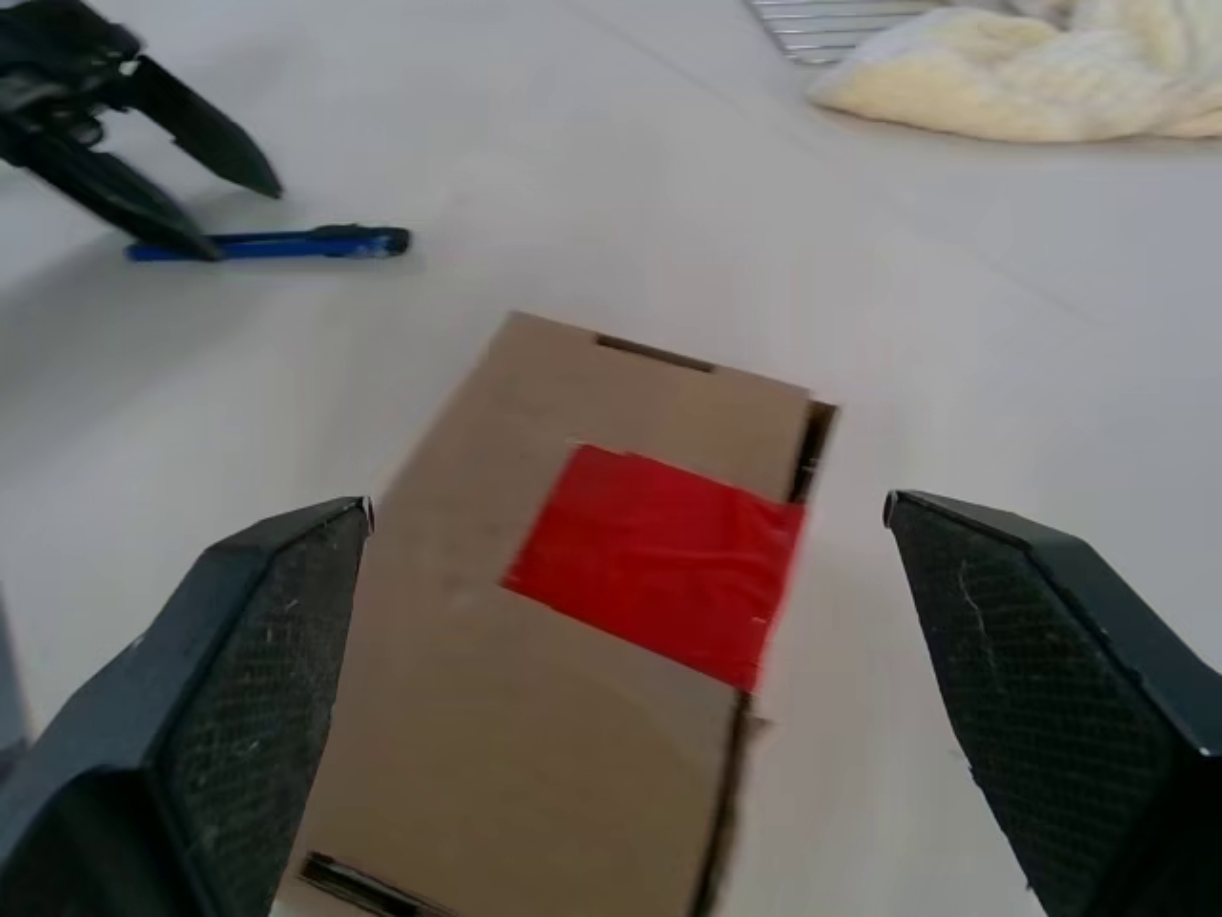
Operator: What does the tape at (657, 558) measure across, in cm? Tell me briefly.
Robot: For the tape at (657, 558), the width is 5.5 centimetres.
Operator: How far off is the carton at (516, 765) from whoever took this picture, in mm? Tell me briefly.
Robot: Looking through the camera, the carton at (516, 765) is about 133 millimetres away.
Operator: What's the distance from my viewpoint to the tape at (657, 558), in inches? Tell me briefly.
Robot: The distance between the lens and the tape at (657, 558) is 6.4 inches.
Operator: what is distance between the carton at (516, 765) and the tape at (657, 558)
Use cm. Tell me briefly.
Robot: Measured point to point, the carton at (516, 765) and the tape at (657, 558) are 5.1 centimetres apart.
